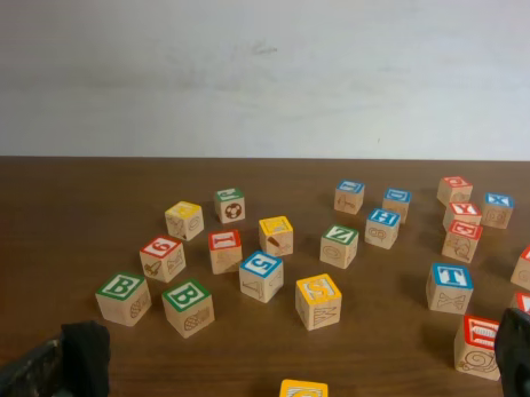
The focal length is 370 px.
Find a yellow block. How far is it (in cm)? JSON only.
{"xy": [305, 395], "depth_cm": 23.0}
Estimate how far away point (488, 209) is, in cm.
43.8
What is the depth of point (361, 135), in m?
0.60
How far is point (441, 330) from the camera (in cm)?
31.2
